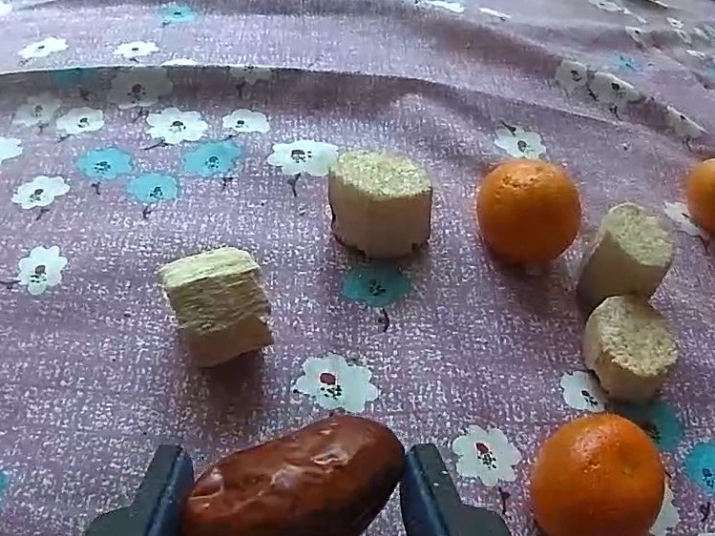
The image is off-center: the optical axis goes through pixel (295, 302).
Question: Estimate the camera-relative 3D coordinates of the wrinkled dark-red date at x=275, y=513. Units: cm. Axes: x right, y up, z backward.
Answer: -0.4, -3.6, -9.7

Question: Compute the position of the tangerine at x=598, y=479 relative to the camera in cm. Axis convention: x right, y up, z backward.
Answer: 6.6, -3.8, -11.3

